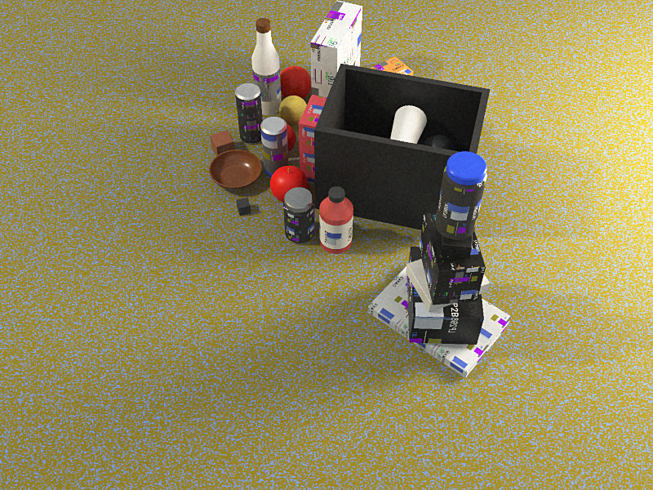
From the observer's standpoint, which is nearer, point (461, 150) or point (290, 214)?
point (290, 214)

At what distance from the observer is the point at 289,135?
1.733 m

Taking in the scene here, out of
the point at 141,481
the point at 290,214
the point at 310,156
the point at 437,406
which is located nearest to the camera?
the point at 141,481

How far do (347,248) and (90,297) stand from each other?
50.1cm

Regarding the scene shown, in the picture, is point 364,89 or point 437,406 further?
point 364,89

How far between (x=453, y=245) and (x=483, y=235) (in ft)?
1.198

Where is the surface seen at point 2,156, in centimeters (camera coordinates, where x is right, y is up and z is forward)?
(-70.5, 19.3, 176.5)

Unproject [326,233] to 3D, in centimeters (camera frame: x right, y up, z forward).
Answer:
(0.1, 2.1, 156.0)

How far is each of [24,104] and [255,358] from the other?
88.5 cm

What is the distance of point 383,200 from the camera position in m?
1.601

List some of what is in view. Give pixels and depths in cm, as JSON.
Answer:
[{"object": "can", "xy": [249, 112], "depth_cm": 171.5}, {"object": "cube", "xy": [243, 207], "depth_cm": 164.4}]

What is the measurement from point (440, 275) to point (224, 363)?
424 mm

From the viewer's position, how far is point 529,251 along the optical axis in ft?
5.270

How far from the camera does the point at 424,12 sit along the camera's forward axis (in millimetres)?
2096

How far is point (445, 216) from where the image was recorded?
4.114 ft

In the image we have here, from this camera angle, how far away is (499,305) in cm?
152.5

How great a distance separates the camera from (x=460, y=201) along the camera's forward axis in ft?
3.978

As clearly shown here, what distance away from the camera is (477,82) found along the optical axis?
1925mm
